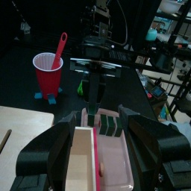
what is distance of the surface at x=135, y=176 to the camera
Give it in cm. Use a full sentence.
Along the camera's viewing axis, the surface at x=135, y=176 is 36.3 centimetres out.
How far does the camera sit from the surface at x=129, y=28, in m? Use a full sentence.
The depth of the surface at x=129, y=28 is 0.782 metres.
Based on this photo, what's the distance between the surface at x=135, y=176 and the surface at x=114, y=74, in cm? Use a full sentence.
The distance separating the surface at x=135, y=176 and the surface at x=114, y=74 is roughly 25.9 centimetres.
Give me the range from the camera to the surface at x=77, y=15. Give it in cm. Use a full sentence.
The range from the camera to the surface at x=77, y=15 is 75.2 centimetres.
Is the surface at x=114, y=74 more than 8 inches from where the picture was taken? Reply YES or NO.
YES
